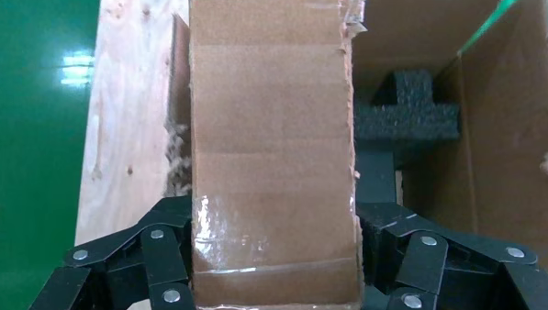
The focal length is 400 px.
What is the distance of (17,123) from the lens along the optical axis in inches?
21.84

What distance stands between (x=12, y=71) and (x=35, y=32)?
0.067m

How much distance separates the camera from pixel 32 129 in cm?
55.2

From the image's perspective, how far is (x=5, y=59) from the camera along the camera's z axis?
0.566 meters

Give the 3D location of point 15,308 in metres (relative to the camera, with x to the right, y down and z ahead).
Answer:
(-0.370, 0.220, 0.526)

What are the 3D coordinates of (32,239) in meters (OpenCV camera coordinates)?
(-0.346, 0.122, 0.535)

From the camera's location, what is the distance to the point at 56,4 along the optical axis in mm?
570

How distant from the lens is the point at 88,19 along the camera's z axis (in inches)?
22.20

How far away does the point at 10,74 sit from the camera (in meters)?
0.563

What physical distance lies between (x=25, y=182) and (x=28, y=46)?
202 mm

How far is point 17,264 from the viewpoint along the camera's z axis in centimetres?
53.3

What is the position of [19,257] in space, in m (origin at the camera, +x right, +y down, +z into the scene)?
(-0.366, 0.147, 0.534)

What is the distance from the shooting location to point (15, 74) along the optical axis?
0.563 metres

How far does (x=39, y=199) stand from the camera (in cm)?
54.1

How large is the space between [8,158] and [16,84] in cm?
11.0
